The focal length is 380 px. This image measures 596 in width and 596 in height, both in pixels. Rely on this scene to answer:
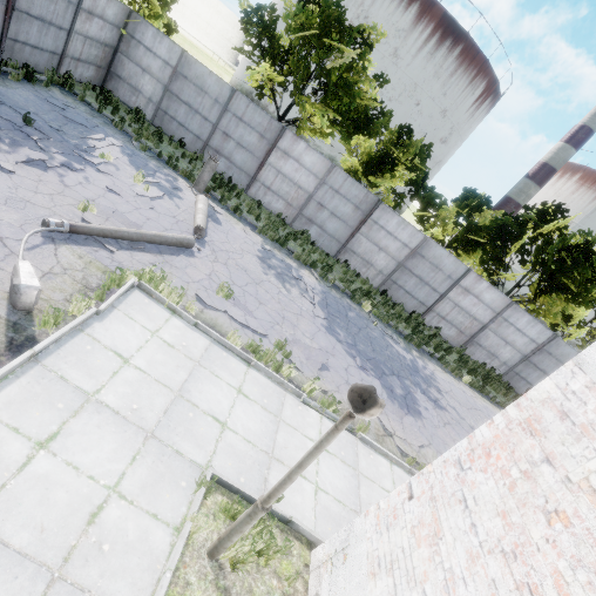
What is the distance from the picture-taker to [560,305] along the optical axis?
72.4 ft

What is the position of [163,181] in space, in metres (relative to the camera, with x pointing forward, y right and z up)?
(13.60, -5.00, 4.29)

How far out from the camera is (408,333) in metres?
16.9

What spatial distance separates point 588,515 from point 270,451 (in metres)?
4.68

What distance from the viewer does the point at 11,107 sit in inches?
415

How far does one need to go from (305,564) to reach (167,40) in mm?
20718

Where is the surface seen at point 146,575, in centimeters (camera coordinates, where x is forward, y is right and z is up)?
(400, -171, -310)

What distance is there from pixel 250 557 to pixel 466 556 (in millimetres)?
2799

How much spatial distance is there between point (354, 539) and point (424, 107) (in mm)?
83662

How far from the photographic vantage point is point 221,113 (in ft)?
59.2

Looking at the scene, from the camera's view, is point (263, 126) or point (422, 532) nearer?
point (422, 532)

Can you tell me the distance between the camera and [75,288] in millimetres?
6682

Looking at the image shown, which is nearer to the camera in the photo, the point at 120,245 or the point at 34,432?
the point at 34,432

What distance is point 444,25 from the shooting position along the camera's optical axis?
224 feet

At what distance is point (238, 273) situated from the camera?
1154 centimetres

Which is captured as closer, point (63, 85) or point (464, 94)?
point (63, 85)

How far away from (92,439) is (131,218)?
6.88m

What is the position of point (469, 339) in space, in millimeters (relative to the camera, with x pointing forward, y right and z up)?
(21230, 9275, -2306)

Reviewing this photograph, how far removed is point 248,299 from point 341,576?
280 inches

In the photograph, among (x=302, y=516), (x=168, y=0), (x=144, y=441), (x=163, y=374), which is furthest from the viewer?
(x=168, y=0)

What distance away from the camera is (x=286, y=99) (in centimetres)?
7527

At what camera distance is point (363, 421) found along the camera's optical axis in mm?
8908

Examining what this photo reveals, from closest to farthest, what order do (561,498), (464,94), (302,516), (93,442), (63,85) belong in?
(561,498) → (93,442) → (302,516) → (63,85) → (464,94)
